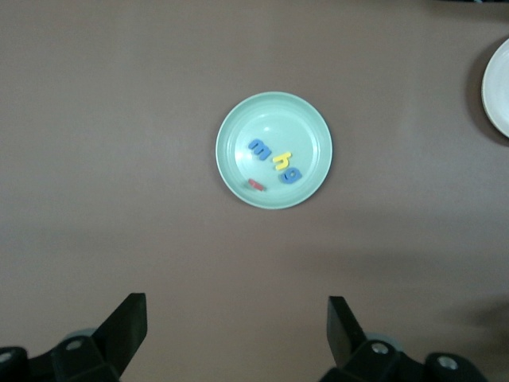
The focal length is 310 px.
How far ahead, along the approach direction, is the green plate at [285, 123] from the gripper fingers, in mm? Roughly 398 mm.
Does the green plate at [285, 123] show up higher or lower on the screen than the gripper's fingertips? Higher.
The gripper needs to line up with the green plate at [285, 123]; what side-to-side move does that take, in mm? Right by 59 mm.
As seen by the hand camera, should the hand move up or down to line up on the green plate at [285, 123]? Up.
